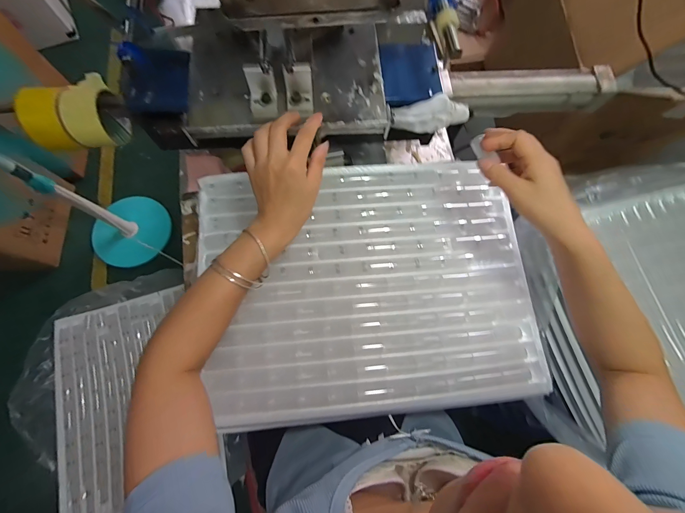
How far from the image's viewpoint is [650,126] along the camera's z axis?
68.6 centimetres

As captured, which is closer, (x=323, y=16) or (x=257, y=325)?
(x=323, y=16)

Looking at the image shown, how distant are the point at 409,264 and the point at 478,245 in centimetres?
11.2

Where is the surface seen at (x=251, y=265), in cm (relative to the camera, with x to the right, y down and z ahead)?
(-9.6, 1.0, 30.8)

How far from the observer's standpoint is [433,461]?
10.79 inches

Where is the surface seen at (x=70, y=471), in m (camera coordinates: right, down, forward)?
(-0.596, 0.471, 0.641)

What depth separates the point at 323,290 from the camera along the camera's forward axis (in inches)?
15.68

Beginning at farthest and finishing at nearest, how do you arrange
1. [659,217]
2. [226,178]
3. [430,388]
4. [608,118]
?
[608,118]
[659,217]
[226,178]
[430,388]

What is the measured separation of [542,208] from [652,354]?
0.597 ft

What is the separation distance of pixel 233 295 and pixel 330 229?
0.17 m

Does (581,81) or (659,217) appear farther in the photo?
(659,217)

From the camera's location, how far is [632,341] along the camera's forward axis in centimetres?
29.6

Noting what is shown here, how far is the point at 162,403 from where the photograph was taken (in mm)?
252

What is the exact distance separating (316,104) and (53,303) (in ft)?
4.29

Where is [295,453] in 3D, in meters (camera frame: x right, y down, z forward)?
(-0.067, 0.282, 0.418)

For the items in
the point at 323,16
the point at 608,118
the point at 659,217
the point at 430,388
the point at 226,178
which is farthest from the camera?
the point at 608,118

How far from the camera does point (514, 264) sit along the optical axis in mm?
427

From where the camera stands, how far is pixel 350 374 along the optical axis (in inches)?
14.75

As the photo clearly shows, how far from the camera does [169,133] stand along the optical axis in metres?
0.44

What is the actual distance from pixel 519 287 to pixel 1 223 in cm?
138.8

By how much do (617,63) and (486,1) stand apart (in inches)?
29.41

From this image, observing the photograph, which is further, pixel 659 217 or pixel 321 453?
pixel 659 217

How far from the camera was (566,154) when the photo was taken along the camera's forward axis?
29.48 inches
